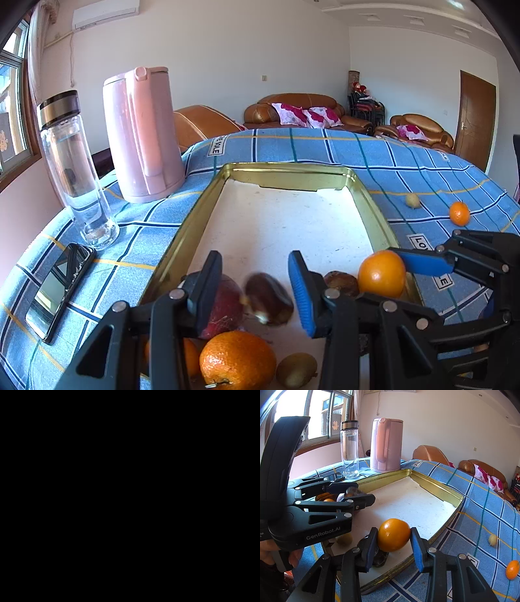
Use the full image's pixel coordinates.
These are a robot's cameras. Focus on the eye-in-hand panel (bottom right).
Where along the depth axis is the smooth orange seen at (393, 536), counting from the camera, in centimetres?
9.8

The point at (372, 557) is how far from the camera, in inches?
3.0

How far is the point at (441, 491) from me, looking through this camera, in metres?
0.259

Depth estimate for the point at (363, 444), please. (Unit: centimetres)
230.5

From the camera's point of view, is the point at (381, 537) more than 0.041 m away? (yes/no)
Yes.

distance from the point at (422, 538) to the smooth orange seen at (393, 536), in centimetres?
2.9

